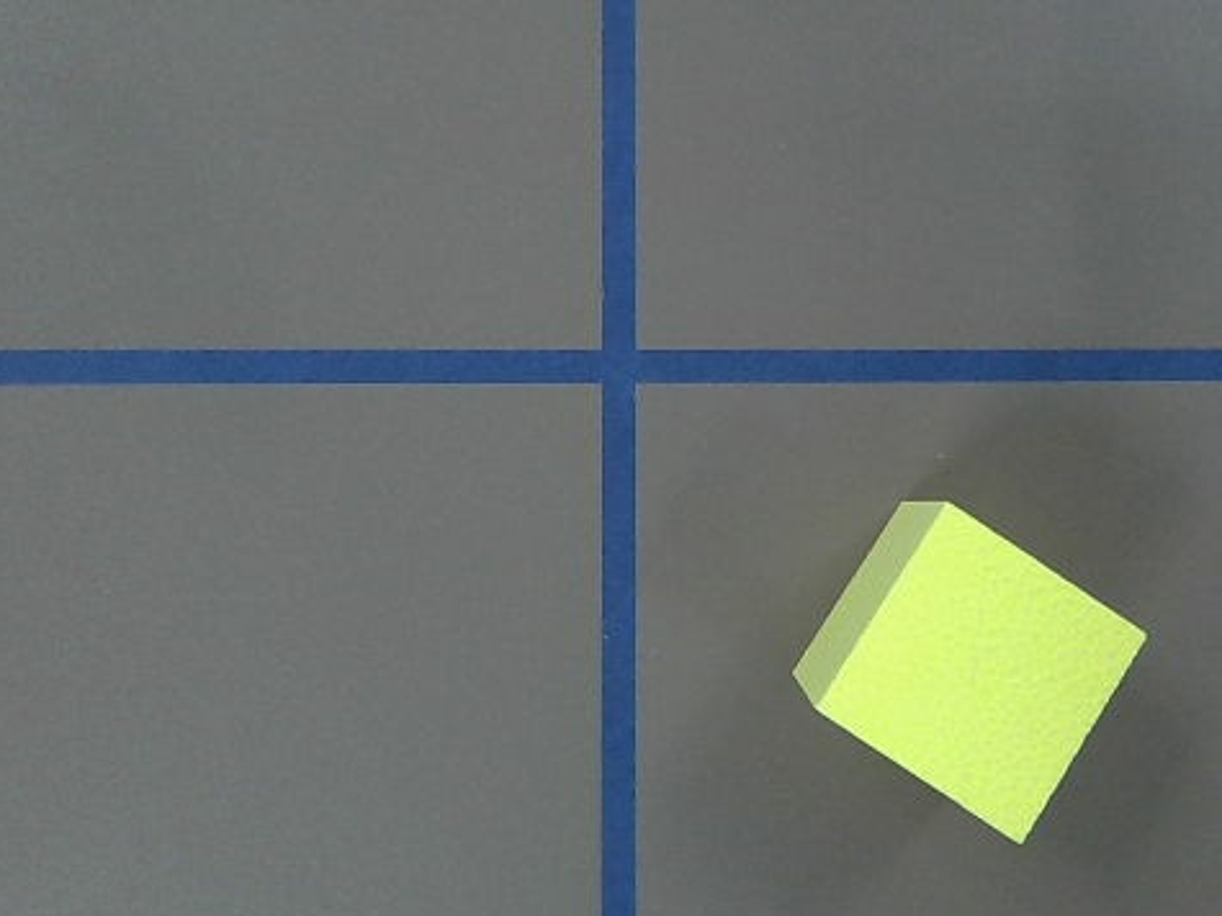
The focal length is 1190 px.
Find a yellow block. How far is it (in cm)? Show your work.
Pixel: (960, 659)
Edges: (900, 765), (1036, 559)
Size in pixels = √((1036 - 900)² + (765 - 559)²) = 247 px
Actual size ≈ 6.0 cm
Distance = focal length × actual size / size in pixels = 1190 × 6.0 / 247 = 28.9 cm
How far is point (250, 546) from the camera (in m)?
0.341
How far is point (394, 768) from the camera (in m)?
0.341
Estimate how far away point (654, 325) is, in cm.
35.3
